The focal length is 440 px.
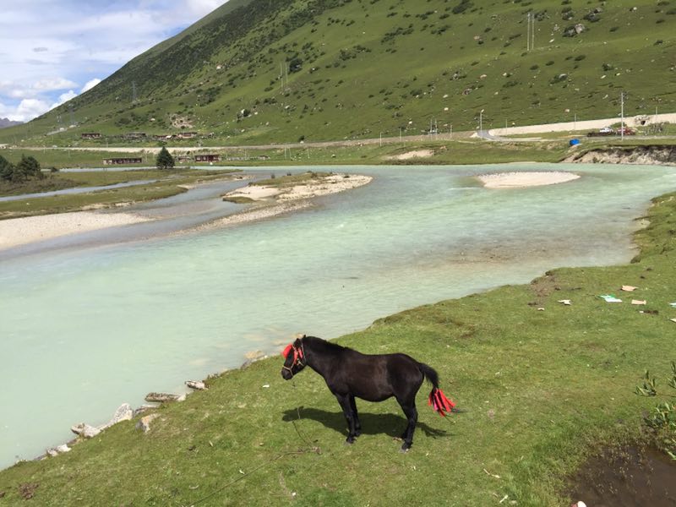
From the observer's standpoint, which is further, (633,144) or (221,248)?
(633,144)

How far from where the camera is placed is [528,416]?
11.8 m

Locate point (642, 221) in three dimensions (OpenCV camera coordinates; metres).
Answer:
(26.06, -2.71, 37.62)

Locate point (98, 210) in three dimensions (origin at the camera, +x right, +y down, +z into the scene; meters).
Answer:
(-39.46, -7.03, 72.44)

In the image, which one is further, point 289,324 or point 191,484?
point 289,324

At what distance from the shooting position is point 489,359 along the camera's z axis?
601 inches

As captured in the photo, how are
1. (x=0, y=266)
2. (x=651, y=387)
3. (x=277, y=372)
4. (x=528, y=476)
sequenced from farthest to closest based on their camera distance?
(x=0, y=266)
(x=277, y=372)
(x=528, y=476)
(x=651, y=387)

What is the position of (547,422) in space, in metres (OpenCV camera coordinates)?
(5.45, 4.42, 11.47)

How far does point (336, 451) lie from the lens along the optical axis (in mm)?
10891

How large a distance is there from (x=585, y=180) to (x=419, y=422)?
64.4 meters

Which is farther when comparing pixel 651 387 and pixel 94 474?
pixel 94 474

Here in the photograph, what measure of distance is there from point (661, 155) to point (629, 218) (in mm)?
47200

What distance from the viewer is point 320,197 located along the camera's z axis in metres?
72.4

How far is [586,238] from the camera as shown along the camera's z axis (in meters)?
34.5

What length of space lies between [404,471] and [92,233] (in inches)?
2162

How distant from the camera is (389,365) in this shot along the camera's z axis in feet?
33.7

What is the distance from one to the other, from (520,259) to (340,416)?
2224cm

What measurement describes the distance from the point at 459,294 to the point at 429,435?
47.7ft

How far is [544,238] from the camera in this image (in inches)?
1404

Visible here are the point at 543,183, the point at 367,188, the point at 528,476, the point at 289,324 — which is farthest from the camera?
the point at 367,188

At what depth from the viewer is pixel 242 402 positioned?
1385 centimetres

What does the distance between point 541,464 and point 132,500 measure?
9390 millimetres

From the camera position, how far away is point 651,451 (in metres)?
10.6
